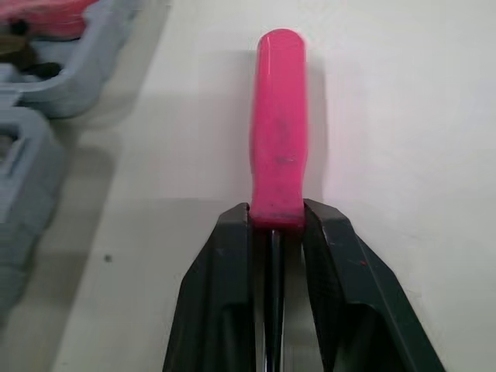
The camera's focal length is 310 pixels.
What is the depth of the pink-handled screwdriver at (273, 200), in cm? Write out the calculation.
Actual span: about 1.4 cm
Opposite edges: (253, 200), (303, 201)
Apparent span = sqrt((303 - 253)^2 + (201 - 200)^2) = 50 px
Depth = focal length * actual span / apparent span = 310 * 1.4 / 50 = 8.7 cm
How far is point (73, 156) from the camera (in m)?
0.114
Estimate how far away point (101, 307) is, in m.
0.089
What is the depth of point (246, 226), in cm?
7.5
